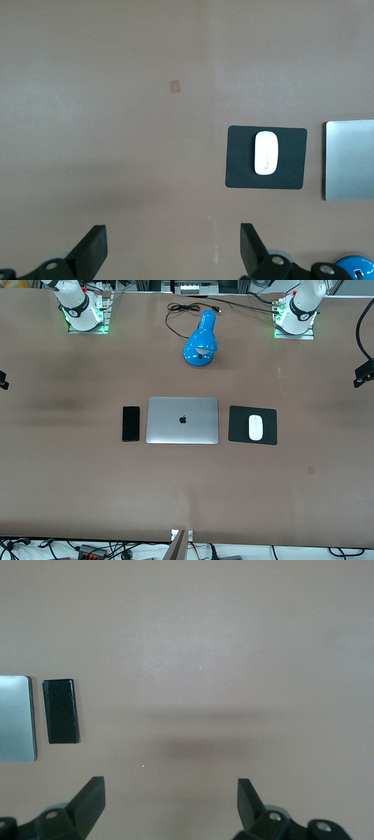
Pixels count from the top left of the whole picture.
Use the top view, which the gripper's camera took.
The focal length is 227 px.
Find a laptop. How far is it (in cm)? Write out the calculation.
Pixel: (349, 159)
Edge pixels: (349, 120), (349, 200)
Apparent span = 200 - 120 = 80 px
Real span: about 21.3 cm
Depth = focal length * real span / apparent span = 227 * 21.3 / 80 = 60.4 cm
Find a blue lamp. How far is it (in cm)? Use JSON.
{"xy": [356, 267], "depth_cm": 59.7}
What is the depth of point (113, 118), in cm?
57.3
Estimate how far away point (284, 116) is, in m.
0.583
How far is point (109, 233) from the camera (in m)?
0.599
